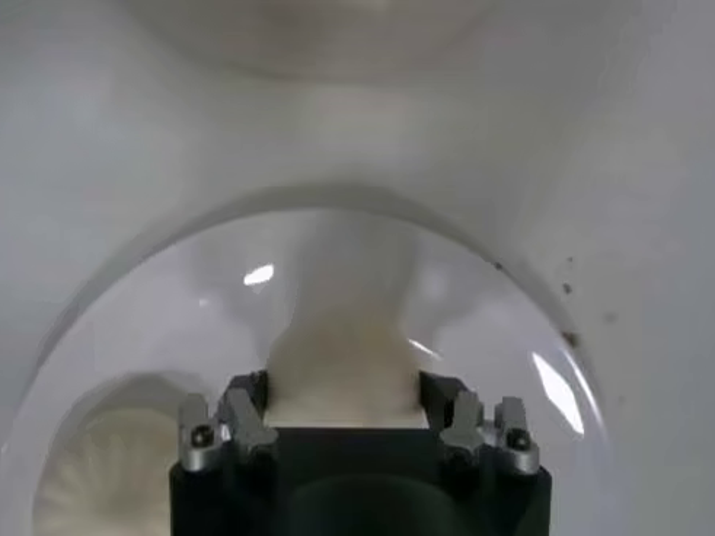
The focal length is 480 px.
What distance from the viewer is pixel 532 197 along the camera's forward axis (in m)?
0.296

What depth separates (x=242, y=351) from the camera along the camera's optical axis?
0.252 metres

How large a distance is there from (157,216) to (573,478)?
0.901 feet

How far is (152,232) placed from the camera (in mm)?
258

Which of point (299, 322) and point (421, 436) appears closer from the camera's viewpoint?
point (421, 436)

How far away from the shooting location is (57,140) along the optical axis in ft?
0.835

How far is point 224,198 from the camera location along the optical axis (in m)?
0.266

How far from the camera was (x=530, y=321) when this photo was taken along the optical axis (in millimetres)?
276

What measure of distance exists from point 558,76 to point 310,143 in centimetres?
16.0

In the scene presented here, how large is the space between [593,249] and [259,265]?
19.8cm

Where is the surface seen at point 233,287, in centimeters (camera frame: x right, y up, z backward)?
(-6.6, -1.0, -25.1)

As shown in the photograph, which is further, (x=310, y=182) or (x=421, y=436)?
(x=310, y=182)

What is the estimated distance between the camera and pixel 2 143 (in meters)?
0.250

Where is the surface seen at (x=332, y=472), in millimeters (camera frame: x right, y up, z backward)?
(-8, -63, -145)

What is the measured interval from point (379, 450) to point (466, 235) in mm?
161

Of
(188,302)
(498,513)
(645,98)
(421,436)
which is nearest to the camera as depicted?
(498,513)

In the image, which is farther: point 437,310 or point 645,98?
point 645,98

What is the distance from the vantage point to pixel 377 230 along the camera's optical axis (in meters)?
0.262

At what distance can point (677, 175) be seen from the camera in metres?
0.313

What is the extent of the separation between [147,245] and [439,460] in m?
0.190

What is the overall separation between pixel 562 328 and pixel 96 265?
0.877 feet

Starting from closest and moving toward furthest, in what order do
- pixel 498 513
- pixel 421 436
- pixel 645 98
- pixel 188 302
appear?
1. pixel 498 513
2. pixel 421 436
3. pixel 188 302
4. pixel 645 98

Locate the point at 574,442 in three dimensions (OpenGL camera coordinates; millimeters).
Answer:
(122, -98, -277)
